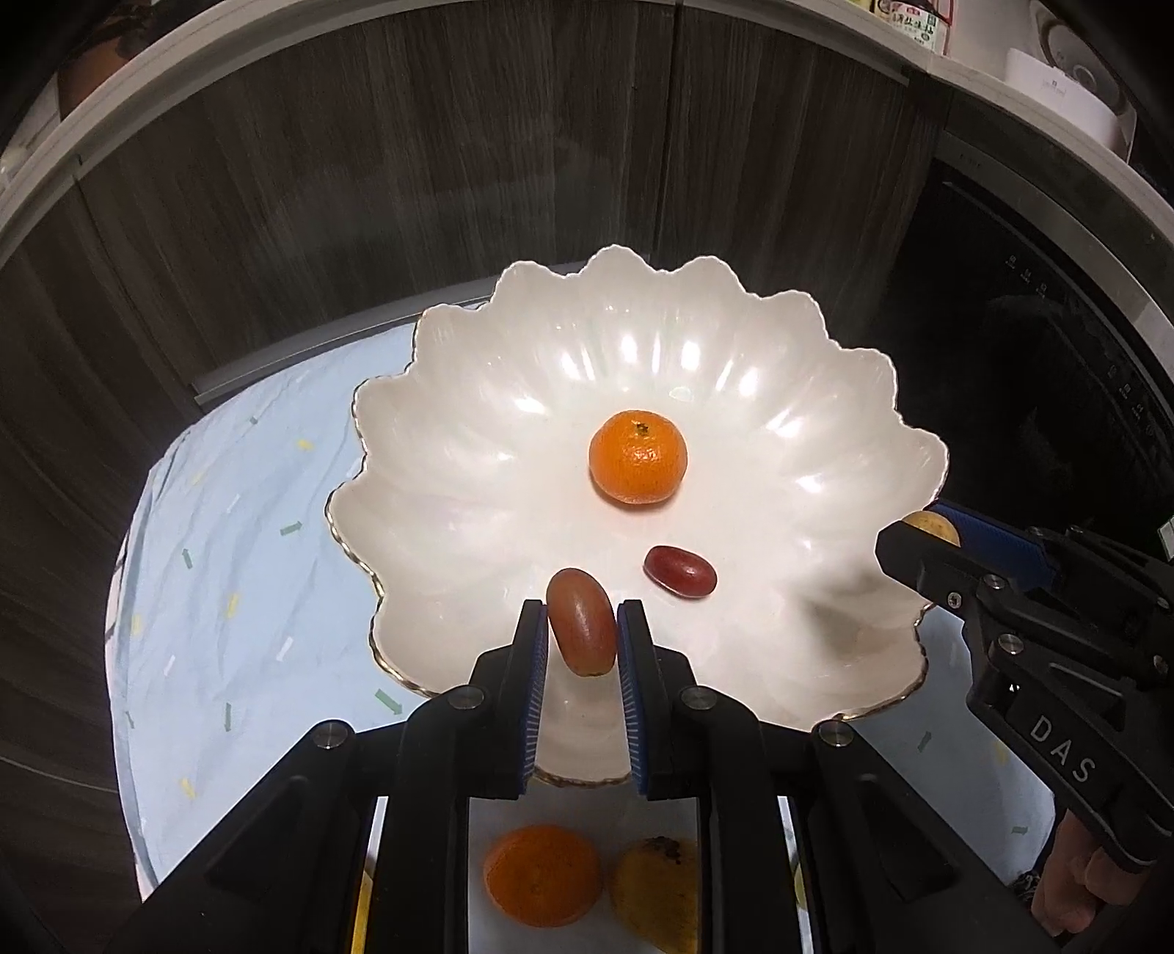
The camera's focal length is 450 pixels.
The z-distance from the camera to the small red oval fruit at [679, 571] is 191 mm.
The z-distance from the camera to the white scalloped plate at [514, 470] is 237 mm.
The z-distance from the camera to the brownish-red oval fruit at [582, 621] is 113 mm.
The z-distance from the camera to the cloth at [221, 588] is 198 mm.
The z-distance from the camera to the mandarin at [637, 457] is 202 mm.
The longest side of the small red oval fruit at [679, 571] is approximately 34 mm.
